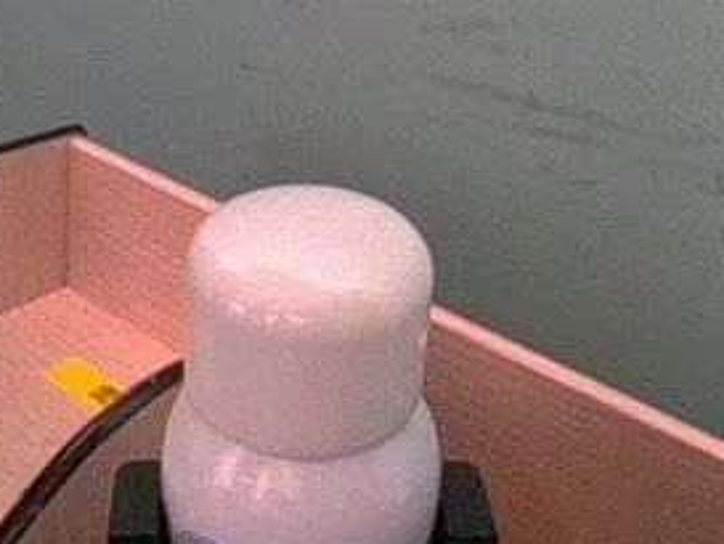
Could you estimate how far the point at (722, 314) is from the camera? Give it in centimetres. 31
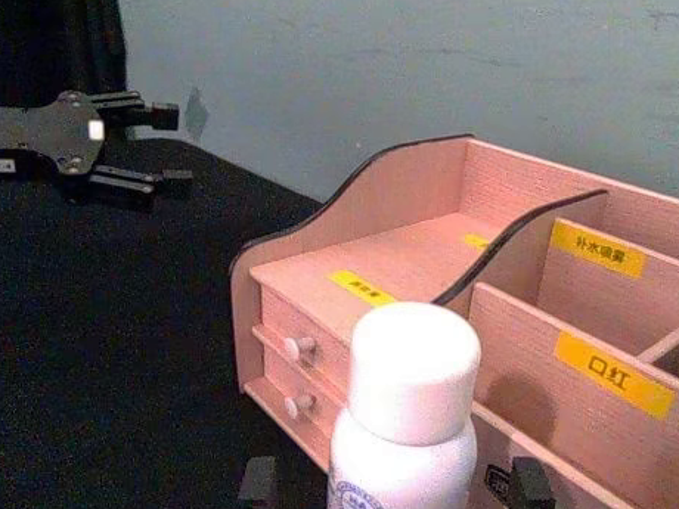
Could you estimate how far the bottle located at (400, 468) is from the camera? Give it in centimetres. 15
